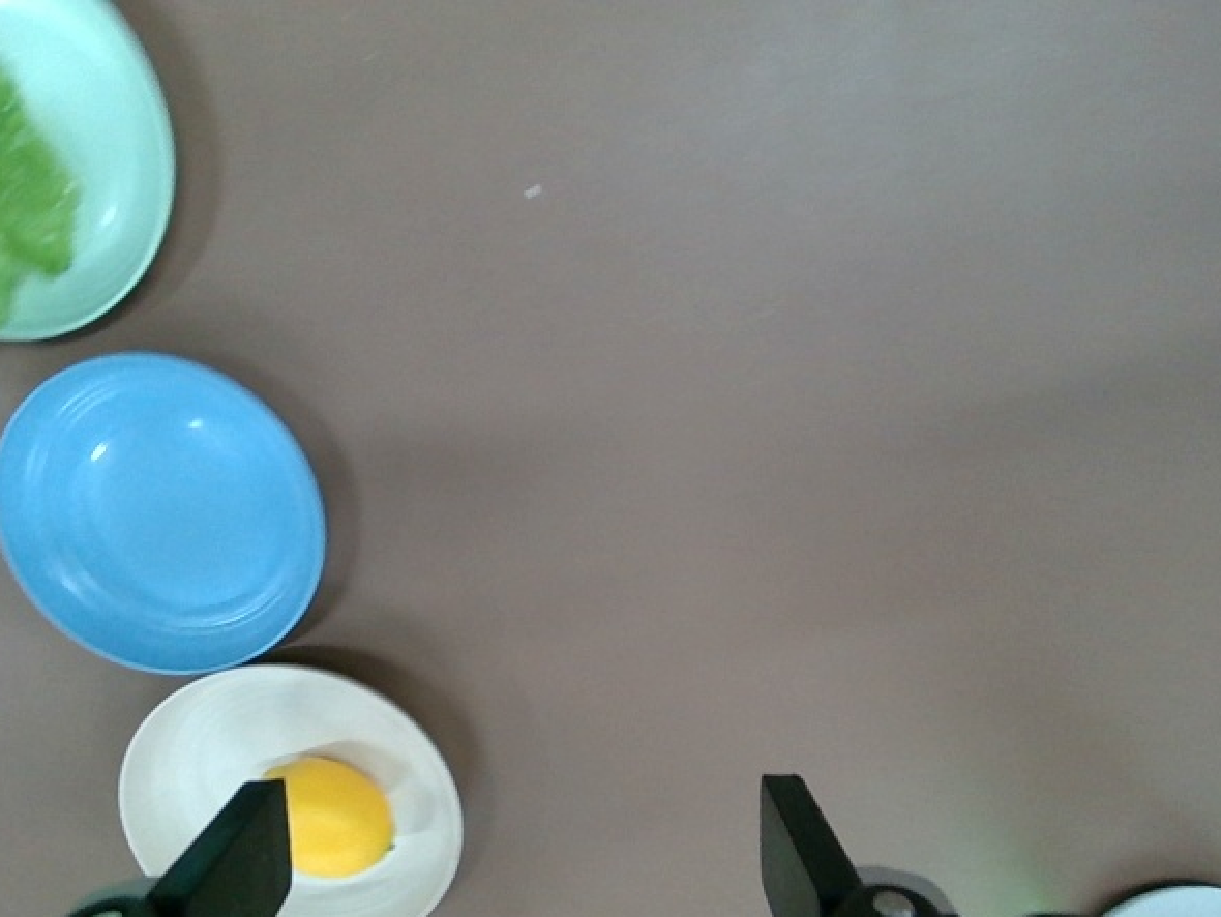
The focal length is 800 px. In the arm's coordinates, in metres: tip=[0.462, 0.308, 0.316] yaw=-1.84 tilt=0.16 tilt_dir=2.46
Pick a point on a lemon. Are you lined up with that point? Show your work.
Lemon: at (340, 818)
Spot straight below the gripper: (590, 457)
Offset right in the picture ~ -0.150 m
Offset up in the picture ~ -0.212 m
Picture right, in the arm's axes = (cos(yaw), sin(yaw)) = (cos(-1.84), sin(-1.84)) = (-0.266, -0.964)
Picture up, in the arm's axes = (-sin(yaw), cos(yaw)) = (0.964, -0.266)
Move = offset right * picture right + offset up * picture up = -0.150 * (-0.266, -0.964) + (-0.212) * (0.964, -0.266) = (-0.164, 0.201) m
New position = tip + move = (0.462, 0.308) + (-0.164, 0.201) = (0.298, 0.509) m
Distance to move = sqrt((-0.164)**2 + 0.201**2) = 0.259 m
Lined up (within 0.02 m)? 0.259 >= 0.02, so no
